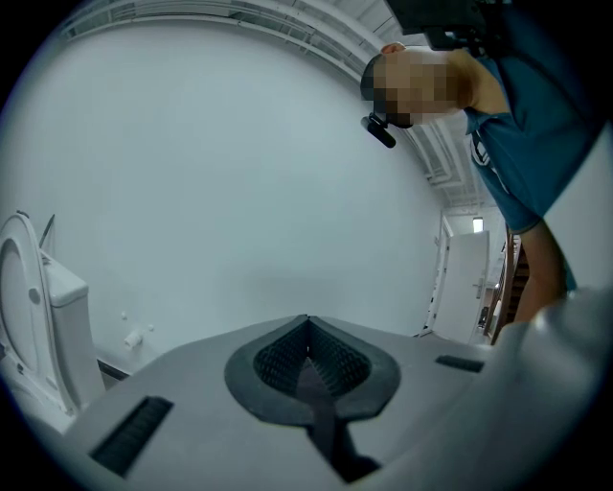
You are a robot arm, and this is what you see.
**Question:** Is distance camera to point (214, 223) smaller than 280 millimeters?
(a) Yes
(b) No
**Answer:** (b) No

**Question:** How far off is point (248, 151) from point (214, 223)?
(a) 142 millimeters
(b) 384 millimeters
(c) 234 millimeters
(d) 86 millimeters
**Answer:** (b) 384 millimeters

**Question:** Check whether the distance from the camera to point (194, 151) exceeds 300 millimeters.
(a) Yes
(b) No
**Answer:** (a) Yes

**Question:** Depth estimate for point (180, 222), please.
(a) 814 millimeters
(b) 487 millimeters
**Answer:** (b) 487 millimeters

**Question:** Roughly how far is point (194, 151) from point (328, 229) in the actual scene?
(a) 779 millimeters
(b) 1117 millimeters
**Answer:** (a) 779 millimeters

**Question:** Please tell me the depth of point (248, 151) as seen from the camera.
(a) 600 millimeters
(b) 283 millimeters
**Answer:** (a) 600 millimeters

